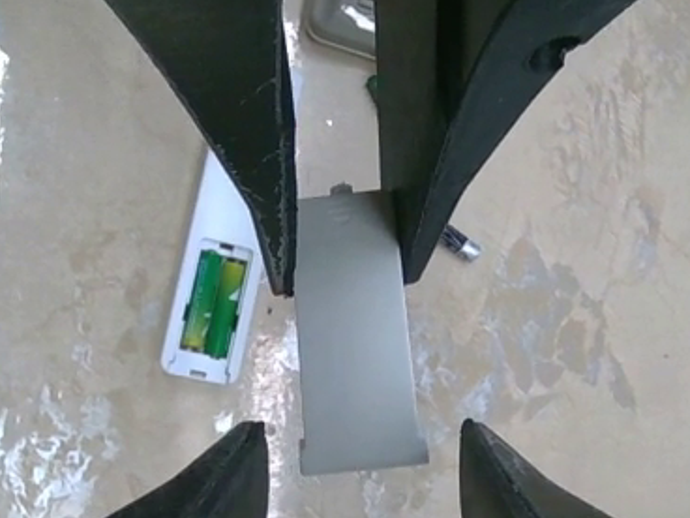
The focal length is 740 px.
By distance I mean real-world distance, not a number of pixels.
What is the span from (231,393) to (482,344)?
0.133 m

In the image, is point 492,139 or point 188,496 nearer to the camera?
point 188,496

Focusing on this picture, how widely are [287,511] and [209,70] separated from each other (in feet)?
0.918

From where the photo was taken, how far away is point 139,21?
3.69 inches

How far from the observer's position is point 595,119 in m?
0.423

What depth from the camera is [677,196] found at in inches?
17.05

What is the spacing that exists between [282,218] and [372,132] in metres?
0.246

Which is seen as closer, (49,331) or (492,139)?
(492,139)

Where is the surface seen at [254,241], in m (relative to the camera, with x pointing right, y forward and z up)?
(-0.041, 0.338, 0.007)

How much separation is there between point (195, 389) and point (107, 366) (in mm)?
40

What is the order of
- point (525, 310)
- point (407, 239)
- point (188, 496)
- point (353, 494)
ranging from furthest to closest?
point (525, 310), point (353, 494), point (407, 239), point (188, 496)

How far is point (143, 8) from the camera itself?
0.092 metres

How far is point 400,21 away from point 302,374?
74 millimetres

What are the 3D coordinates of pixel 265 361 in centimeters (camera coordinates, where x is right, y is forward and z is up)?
(-3.8, 35.1, -4.9)

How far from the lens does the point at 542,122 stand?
413 millimetres

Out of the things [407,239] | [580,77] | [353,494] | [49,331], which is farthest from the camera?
[580,77]

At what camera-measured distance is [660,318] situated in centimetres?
41.9

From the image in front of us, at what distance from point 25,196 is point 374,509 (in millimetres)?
217

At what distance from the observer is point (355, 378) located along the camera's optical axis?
15.4cm

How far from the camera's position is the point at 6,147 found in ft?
1.090

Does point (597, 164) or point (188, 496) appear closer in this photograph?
point (188, 496)

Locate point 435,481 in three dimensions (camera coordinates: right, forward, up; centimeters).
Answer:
(4.6, 36.6, -11.3)

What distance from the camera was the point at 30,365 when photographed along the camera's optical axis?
322 mm
